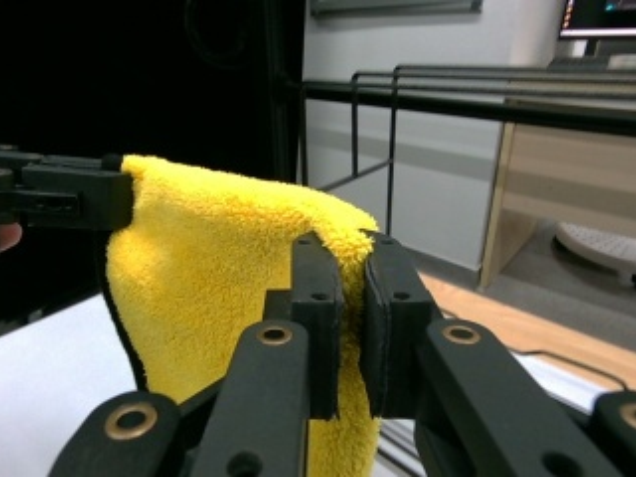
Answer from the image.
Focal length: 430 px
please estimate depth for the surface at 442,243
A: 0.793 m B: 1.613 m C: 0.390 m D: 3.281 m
B: 1.613 m
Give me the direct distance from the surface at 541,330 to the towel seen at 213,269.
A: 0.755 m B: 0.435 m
B: 0.435 m
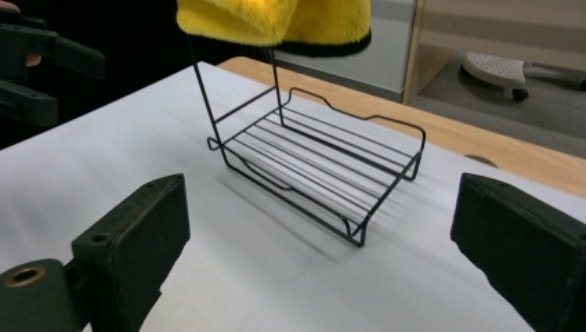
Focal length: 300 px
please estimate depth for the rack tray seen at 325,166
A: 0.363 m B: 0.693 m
A: 0.363 m
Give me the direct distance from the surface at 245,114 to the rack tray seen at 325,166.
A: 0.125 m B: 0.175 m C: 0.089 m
B: 0.175 m
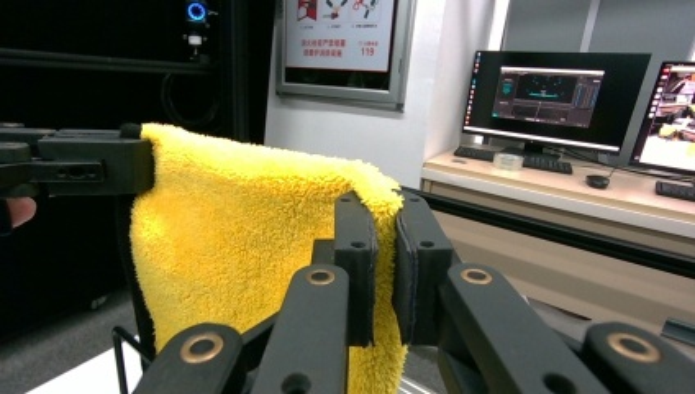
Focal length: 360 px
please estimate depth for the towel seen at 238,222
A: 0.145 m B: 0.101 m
A: 0.145 m
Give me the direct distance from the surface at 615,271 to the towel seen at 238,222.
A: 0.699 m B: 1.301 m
B: 1.301 m
